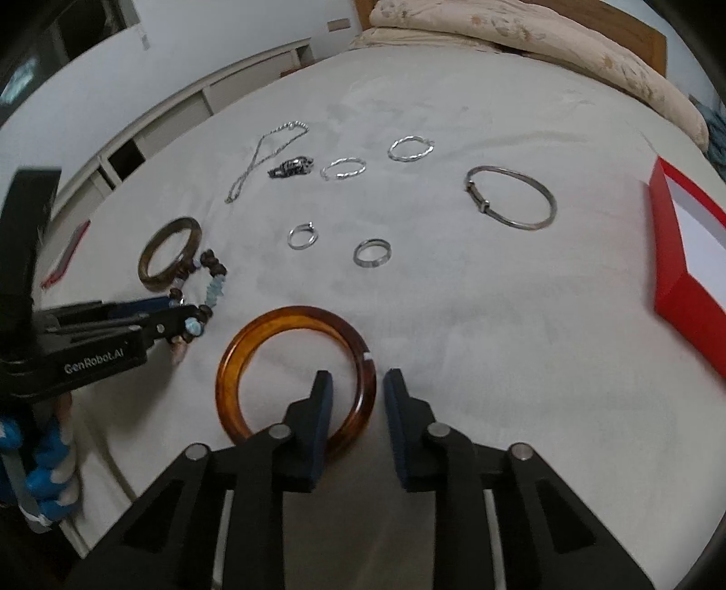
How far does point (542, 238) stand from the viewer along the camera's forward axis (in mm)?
134

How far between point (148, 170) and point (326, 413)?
66.1 cm

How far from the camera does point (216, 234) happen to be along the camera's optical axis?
7.59 inches

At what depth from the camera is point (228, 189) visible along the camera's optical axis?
0.233 m

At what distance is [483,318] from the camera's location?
0.116 meters

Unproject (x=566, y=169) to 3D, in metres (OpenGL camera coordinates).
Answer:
(0.178, 0.116, -0.168)

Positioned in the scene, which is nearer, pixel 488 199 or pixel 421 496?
pixel 421 496

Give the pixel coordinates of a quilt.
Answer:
(521, 27)

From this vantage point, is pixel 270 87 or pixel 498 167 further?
pixel 270 87

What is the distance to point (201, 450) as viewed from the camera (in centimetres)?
6.3

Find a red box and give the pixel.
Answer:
(681, 268)

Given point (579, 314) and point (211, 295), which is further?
point (211, 295)

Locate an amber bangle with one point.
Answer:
(254, 336)

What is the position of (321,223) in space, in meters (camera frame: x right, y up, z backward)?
(-0.024, 0.051, -0.171)

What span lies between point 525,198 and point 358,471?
0.614 ft

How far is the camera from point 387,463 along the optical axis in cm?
9.2

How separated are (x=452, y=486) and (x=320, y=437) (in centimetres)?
4.3

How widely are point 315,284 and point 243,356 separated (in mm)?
53

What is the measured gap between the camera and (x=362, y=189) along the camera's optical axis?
184 mm

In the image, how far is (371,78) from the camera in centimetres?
41.5
